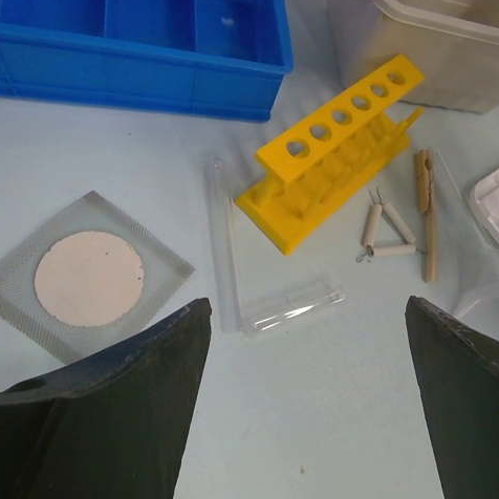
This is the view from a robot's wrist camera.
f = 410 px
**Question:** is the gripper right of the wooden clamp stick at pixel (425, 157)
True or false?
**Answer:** False

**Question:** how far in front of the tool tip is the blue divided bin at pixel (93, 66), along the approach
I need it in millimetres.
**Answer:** 274 millimetres

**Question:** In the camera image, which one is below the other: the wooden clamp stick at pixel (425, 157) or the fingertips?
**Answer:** The fingertips

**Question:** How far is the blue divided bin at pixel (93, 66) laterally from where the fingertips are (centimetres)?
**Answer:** 18.9 centimetres left

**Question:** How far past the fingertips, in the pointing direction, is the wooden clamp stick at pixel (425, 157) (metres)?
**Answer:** 0.339 metres

